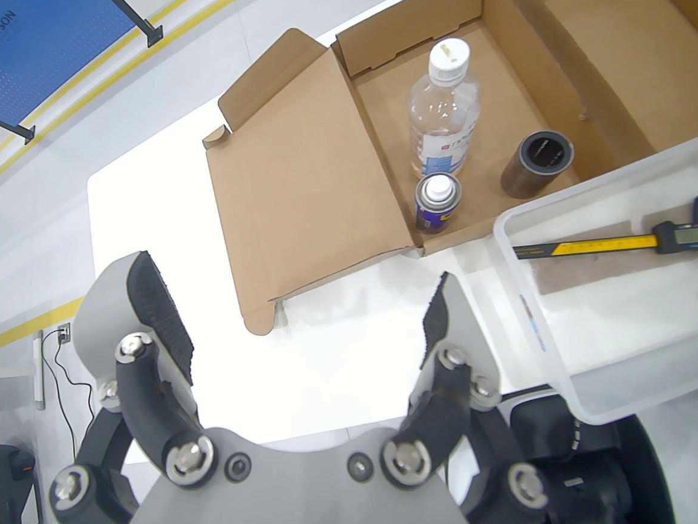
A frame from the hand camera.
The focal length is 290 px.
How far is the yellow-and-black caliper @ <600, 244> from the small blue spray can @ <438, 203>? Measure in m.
0.205 metres

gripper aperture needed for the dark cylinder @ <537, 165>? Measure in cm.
5.0 centimetres

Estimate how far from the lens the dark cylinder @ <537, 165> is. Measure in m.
0.306 metres

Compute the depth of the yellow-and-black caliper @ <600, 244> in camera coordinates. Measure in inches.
12.0 inches

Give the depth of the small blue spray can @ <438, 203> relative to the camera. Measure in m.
0.284 metres

